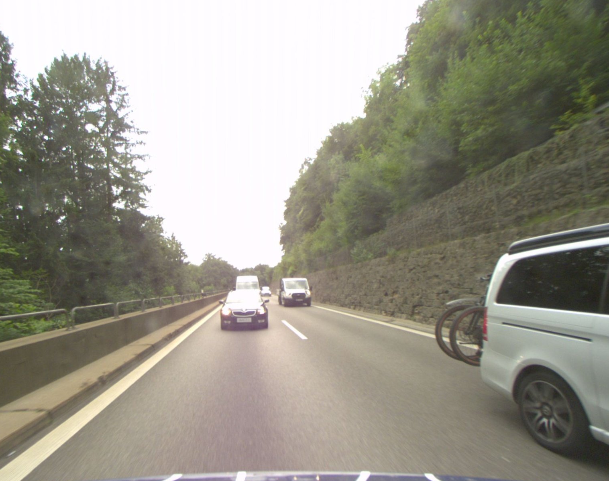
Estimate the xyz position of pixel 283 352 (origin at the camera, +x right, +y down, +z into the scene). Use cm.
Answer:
(-54, 276, 881)

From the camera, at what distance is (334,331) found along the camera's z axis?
12593 mm

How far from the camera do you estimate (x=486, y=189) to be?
47.5 feet

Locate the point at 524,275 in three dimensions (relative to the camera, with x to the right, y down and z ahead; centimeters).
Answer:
(210, 37, 398)

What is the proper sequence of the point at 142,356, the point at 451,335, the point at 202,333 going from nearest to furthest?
the point at 451,335 < the point at 142,356 < the point at 202,333

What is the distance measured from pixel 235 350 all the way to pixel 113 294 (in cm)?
1556

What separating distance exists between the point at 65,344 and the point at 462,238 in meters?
12.7

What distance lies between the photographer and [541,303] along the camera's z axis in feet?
11.7

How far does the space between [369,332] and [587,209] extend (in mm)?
6158

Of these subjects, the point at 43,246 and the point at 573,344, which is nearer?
the point at 573,344

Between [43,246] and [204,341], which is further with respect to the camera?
[43,246]

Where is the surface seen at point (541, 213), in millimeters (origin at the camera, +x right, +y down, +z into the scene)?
(5685, -574, 10309)

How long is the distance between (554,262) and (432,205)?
15.0 m

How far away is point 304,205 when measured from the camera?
67.8 metres

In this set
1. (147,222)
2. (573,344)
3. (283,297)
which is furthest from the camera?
(147,222)

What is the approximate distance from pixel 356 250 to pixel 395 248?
7.84 meters

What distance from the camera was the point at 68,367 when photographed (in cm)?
544

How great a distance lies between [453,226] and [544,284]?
12.3 m

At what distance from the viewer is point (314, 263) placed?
38.9m

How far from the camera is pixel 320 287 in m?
32.3

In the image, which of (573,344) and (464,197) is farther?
(464,197)

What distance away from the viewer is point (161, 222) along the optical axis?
116 feet

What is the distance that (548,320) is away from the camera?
353 centimetres
